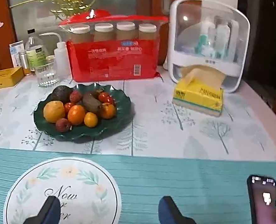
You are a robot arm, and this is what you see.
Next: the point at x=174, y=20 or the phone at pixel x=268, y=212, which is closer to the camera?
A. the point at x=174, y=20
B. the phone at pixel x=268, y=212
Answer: B. the phone at pixel x=268, y=212
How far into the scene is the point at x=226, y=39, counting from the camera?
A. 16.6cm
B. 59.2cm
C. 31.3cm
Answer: B. 59.2cm
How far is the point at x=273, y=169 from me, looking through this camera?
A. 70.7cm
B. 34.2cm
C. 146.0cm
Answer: B. 34.2cm
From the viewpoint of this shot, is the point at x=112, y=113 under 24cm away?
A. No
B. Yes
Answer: A. No
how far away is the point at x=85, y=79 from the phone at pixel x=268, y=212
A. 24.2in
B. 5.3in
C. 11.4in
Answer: A. 24.2in
